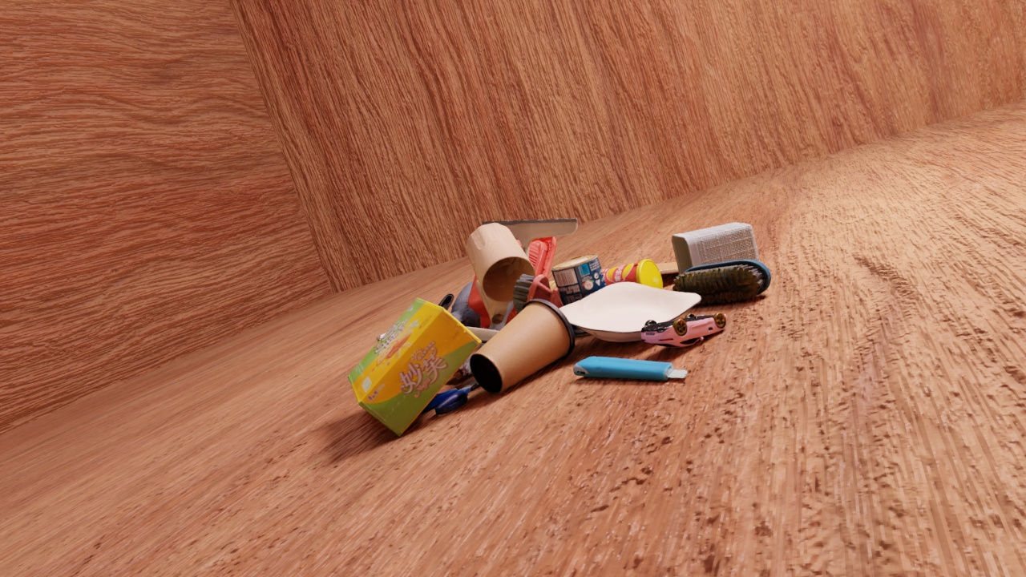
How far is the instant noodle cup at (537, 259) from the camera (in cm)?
129.2
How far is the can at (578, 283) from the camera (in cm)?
112.5
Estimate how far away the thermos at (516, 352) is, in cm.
97.4
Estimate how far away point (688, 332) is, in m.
0.876
